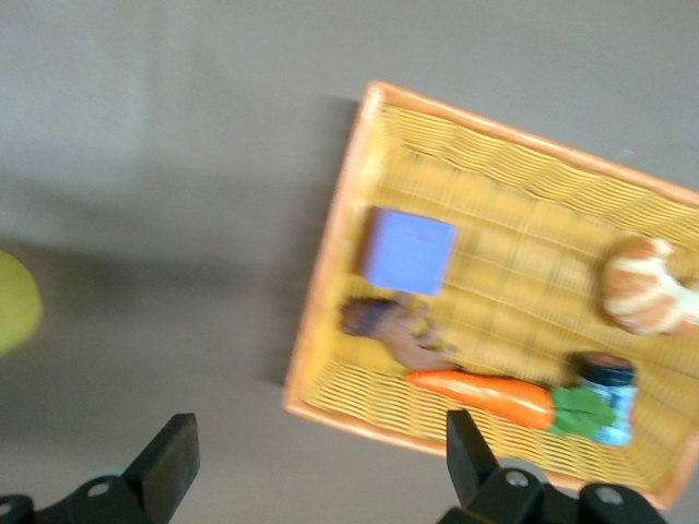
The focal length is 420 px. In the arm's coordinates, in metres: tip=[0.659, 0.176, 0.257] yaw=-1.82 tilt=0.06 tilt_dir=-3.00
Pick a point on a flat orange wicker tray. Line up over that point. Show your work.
Flat orange wicker tray: pixel (328, 317)
Spot straight below the gripper: (331, 296)
Error right in the image ≈ -0.004 m
Error up in the image ≈ -0.024 m
Image right, in the arm's axes = (cos(yaw), sin(yaw)) = (cos(-1.82), sin(-1.82)) = (-0.247, -0.969)
Image up, in the arm's axes = (-sin(yaw), cos(yaw)) = (0.969, -0.247)
Move = error right · image right + error up · image up = -0.004 · (-0.247, -0.969) + (-0.024) · (0.969, -0.247) = (-0.022, 0.010) m
New position = tip + move = (0.659, 0.176) + (-0.022, 0.010) = (0.637, 0.186) m
Length of the move = √((-0.022)² + 0.010²) = 0.024 m
Lined up before moving (within 0.02 m)? 0.024 ≥ 0.02, so no
